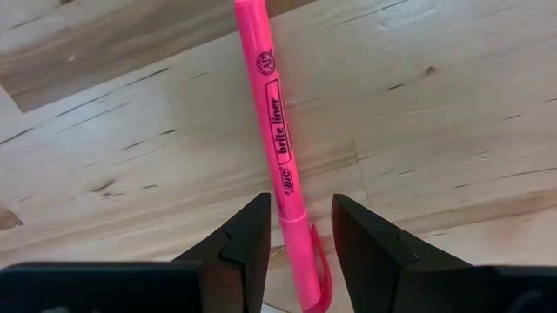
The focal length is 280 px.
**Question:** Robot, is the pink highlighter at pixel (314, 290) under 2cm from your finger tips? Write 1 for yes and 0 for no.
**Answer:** 0

